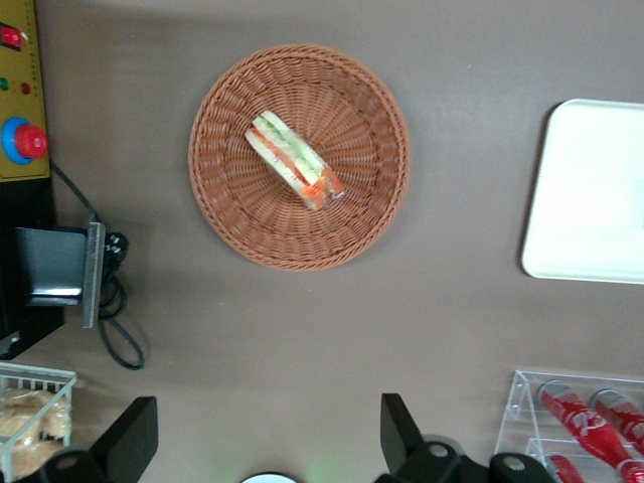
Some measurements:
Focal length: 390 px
the sandwich how wide
Approximately 0.049m.
Which of these is closer to the viewer: the sandwich or the round reddish-brown wicker basket?
The sandwich.
The red button and the cream tray: which of them is farther from the lens?
The cream tray.
For a two-finger grasp, how wide is the round reddish-brown wicker basket?
Approximately 0.291m.
